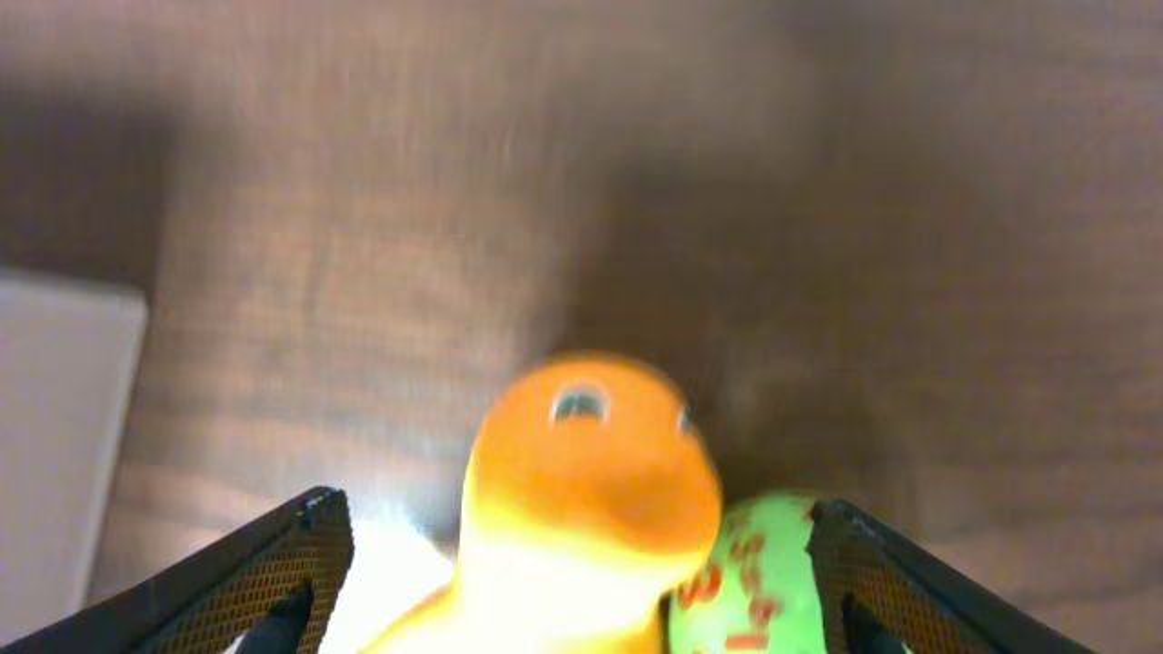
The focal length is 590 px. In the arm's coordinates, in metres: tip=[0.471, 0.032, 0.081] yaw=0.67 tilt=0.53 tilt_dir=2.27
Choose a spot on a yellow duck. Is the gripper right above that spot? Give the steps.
Yellow duck: pixel (591, 507)
Going straight down, the gripper lands at: (577, 506)
Offset right in the image ≈ 0.002 m
Offset up in the image ≈ 0.000 m
Image right, in the arm's axes = (cos(yaw), sin(yaw)) = (cos(0.67), sin(0.67)) = (0.784, 0.621)
Image up, in the arm's axes = (-sin(yaw), cos(yaw)) = (-0.621, 0.784)
Move = offset right × image right + offset up × image up = 0.002 × (0.784, 0.621) + 0.000 × (-0.621, 0.784) = (0.002, 0.001) m
Goal = tip + move = (0.471, 0.032) + (0.002, 0.001) = (0.473, 0.033) m
Length of the move = √(0.002² + 0.001²) = 0.002 m
Lined up (within 0.02 m)? 0.002 < 0.02, so yes
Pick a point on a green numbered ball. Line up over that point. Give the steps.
Green numbered ball: pixel (745, 609)
Going straight down, the gripper lands at: (577, 506)
Offset right in the image ≈ 0.037 m
Offset up in the image ≈ -0.024 m
Image right, in the arm's axes = (cos(yaw), sin(yaw)) = (cos(0.67), sin(0.67)) = (0.784, 0.621)
Image up, in the arm's axes = (-sin(yaw), cos(yaw)) = (-0.621, 0.784)
Move = offset right × image right + offset up × image up = 0.037 × (0.784, 0.621) + (-0.024) × (-0.621, 0.784) = (0.044, 0.004) m
Goal = tip + move = (0.471, 0.032) + (0.044, 0.004) = (0.515, 0.036) m
Length of the move = √(0.044² + 0.004²) = 0.044 m
Lined up before moving (within 0.02 m)? 0.044 ≥ 0.02, so no
